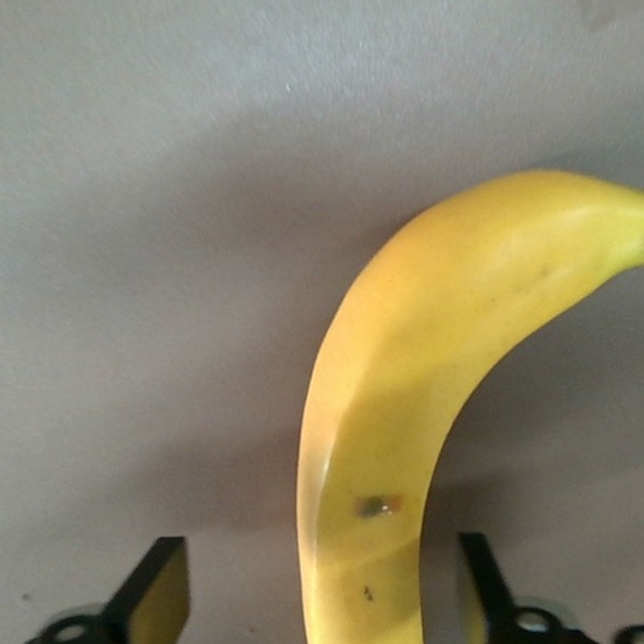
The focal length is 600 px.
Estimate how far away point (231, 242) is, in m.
0.16
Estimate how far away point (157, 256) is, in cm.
15.8
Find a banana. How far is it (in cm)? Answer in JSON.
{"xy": [497, 259], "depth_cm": 13.1}
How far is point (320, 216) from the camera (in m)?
0.16
